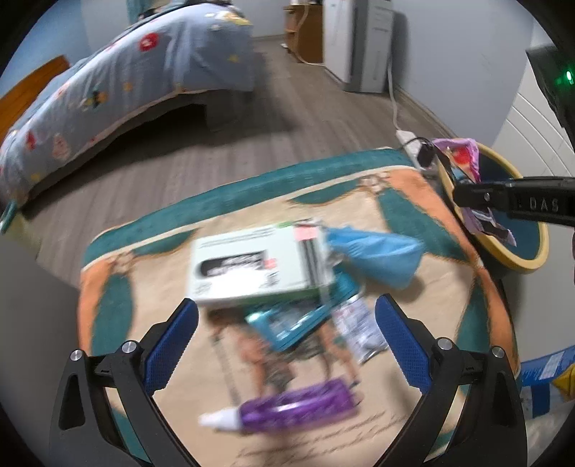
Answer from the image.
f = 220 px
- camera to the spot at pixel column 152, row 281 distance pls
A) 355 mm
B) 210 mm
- B
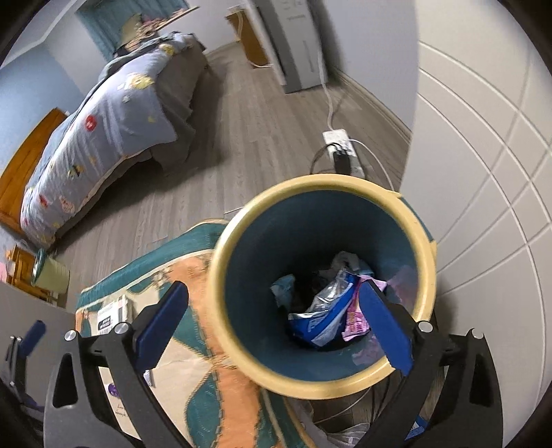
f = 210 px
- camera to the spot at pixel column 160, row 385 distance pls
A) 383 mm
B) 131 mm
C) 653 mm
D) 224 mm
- D
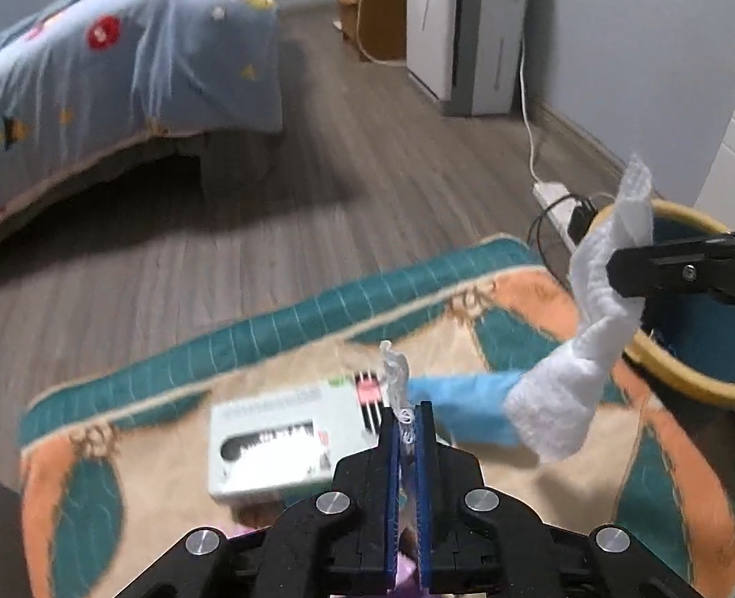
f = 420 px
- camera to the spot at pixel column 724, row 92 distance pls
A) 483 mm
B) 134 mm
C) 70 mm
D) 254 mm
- A
